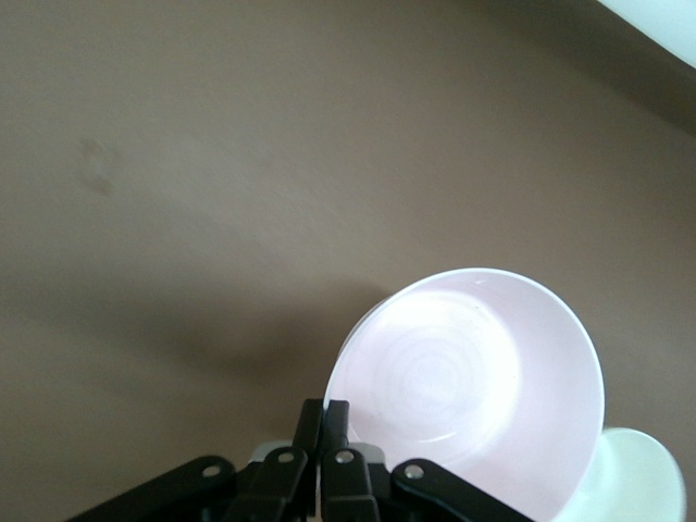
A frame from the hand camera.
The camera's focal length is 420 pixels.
Query: In this picture, how far from the camera is point (116, 175)?
Result: 9.8 inches
Query: From where the camera sits, does point (364, 377) lie nearer than point (60, 243)? Answer yes or no.
Result: yes
Query: So is point (104, 289) further from the camera than 12 inches, would you say? Answer yes or no.
Result: no
